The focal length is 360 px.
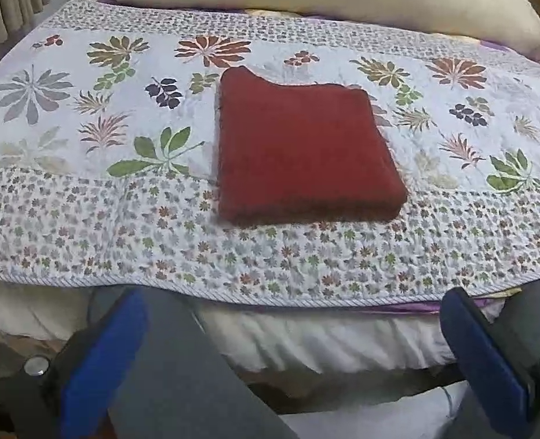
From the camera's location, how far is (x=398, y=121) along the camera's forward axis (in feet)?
1.974

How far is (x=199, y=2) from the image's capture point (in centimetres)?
84.1

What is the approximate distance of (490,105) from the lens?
0.658 metres

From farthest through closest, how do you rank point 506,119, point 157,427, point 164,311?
point 506,119 > point 164,311 > point 157,427

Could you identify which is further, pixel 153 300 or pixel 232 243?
pixel 232 243

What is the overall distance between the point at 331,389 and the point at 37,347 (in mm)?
623

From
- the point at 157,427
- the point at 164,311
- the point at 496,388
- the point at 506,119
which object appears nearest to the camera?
the point at 496,388

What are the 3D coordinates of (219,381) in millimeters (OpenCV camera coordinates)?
(-50, 156, 316)

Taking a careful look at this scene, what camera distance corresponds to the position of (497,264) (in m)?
0.436

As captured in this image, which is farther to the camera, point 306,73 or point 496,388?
point 306,73

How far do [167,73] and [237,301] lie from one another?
466 mm

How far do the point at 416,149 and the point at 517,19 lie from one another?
0.859 metres

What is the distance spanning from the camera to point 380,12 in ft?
2.856

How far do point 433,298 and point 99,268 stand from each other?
41.4cm

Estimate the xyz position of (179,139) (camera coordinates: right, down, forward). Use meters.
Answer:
(-0.131, -0.113, 0.490)

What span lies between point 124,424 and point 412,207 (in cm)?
44.2

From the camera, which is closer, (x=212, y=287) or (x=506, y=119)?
(x=212, y=287)

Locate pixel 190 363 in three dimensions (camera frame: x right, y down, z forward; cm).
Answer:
(-7.7, 13.8, 31.6)

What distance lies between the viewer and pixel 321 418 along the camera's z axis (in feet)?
1.138

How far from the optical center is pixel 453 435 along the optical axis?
311 mm

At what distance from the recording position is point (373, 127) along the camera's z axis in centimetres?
50.7

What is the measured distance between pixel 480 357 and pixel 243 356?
1.277ft

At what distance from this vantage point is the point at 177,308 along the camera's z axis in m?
0.366
